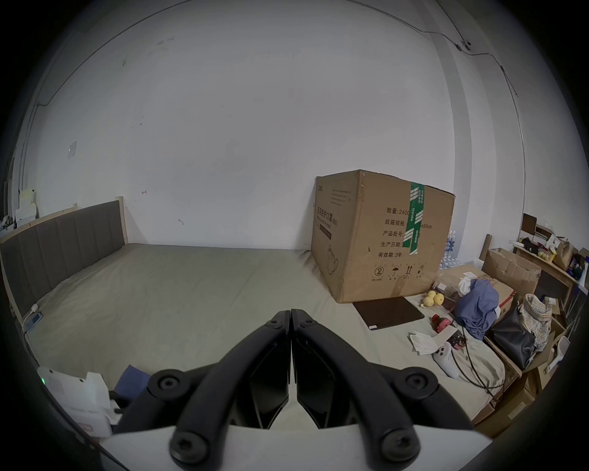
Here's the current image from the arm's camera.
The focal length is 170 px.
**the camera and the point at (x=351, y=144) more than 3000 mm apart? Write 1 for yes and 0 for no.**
0

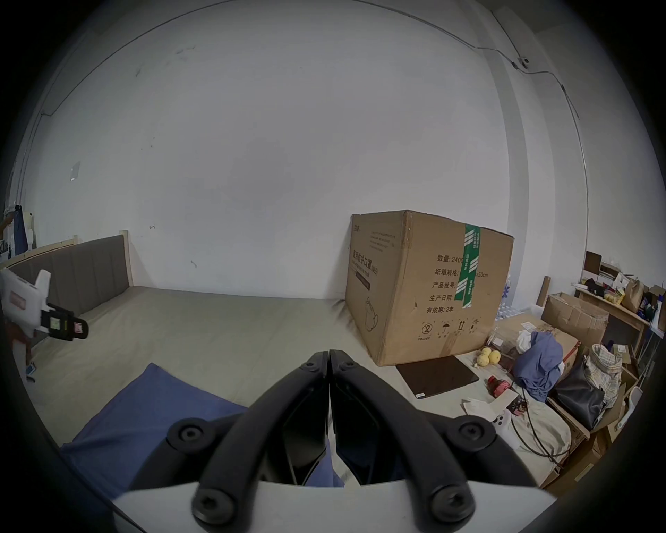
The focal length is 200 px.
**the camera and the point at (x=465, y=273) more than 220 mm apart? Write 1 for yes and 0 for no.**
1

